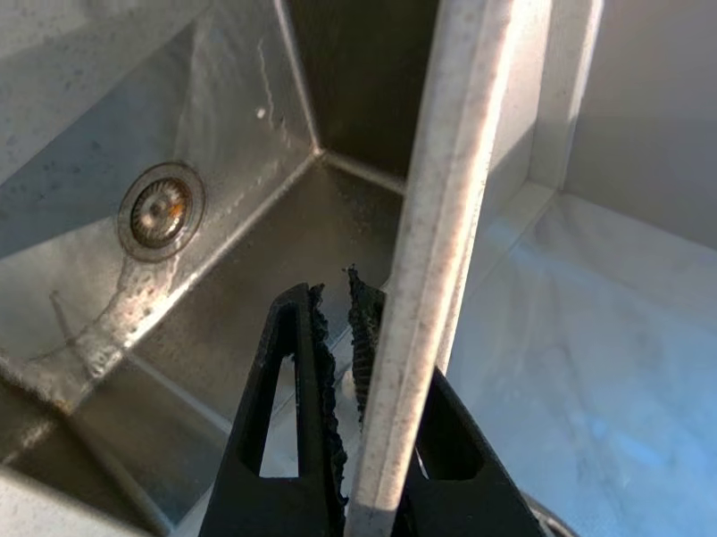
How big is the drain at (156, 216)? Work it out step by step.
Actual span ≈ 11.6 cm
Edges: (129, 253), (192, 170)
Span in pixels = √((192 - 129)² + (253 - 170)²) = 104 px
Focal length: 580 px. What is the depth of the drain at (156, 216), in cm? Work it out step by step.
Distance from the camera = focal length × actual span / span in pixels = 580 × 11.6 / 104 = 64.7 cm
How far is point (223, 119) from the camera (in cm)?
63.3
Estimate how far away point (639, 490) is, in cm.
58.7
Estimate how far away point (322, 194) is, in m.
0.745
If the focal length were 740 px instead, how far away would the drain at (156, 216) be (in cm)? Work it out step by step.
Distance from the camera = focal length × actual span / span in pixels = 740 × 11.6 / 104 = 82.5 cm
